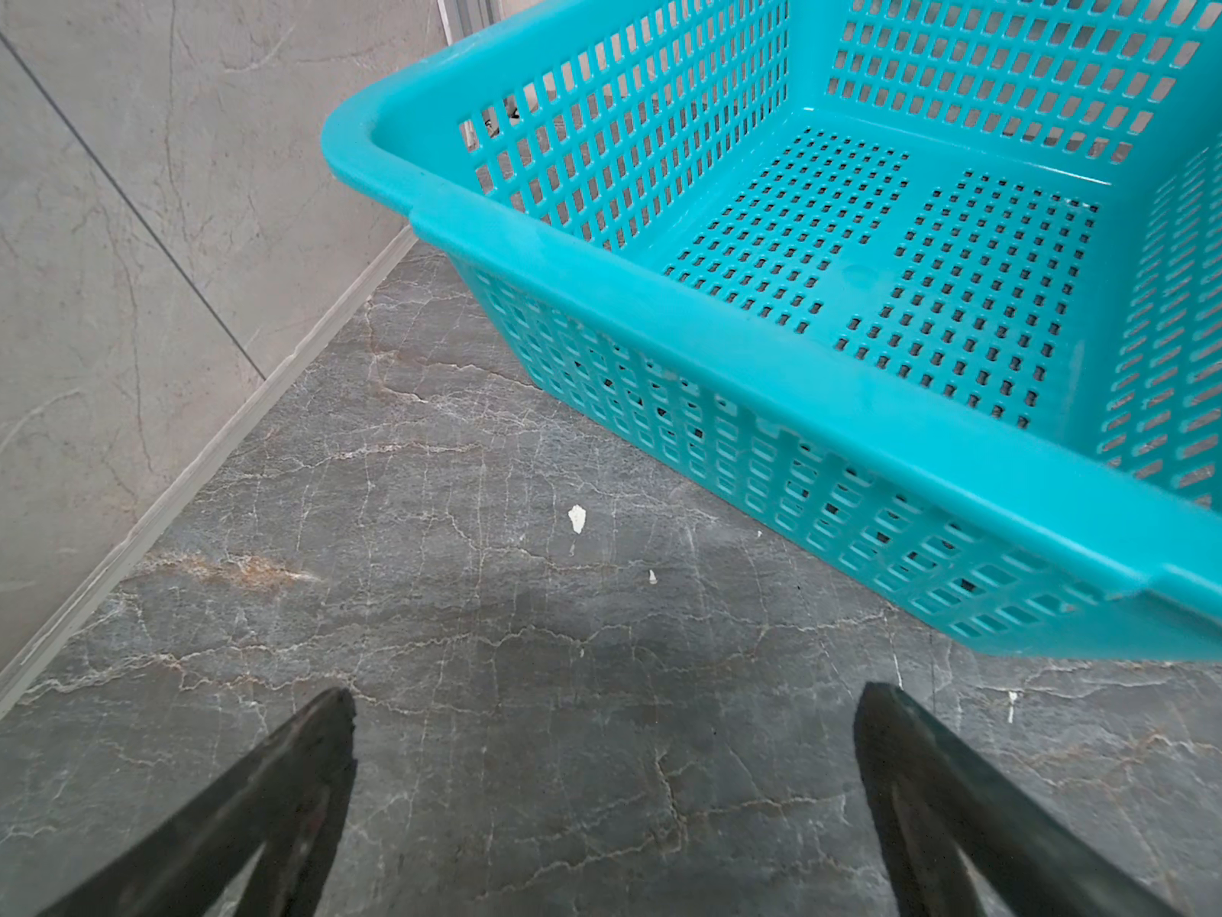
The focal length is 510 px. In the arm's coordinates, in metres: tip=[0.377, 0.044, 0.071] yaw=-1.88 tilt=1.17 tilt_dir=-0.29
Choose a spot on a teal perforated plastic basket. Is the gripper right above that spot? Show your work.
Teal perforated plastic basket: at (748, 342)
Spot straight below the gripper: (617, 783)
Error right in the image ≈ 0.026 m
Error up in the image ≈ 0.044 m
Image right, in the arm's axes = (cos(yaw), sin(yaw)) = (cos(-1.88), sin(-1.88)) = (-0.304, -0.953)
Image up, in the arm's axes = (-sin(yaw), cos(yaw)) = (0.953, -0.304)
Move = error right * image right + error up * image up = 0.026 * (-0.304, -0.953) + 0.044 * (0.953, -0.304) = (0.034, -0.038) m
Target = tip + move = (0.377, 0.044) + (0.034, -0.038) = (0.411, 0.006) m
Distance to move = sqrt(0.034^2 + (-0.038)^2) = 0.051 m
Lined up (within 0.02 m)? 0.051 >= 0.02, so no
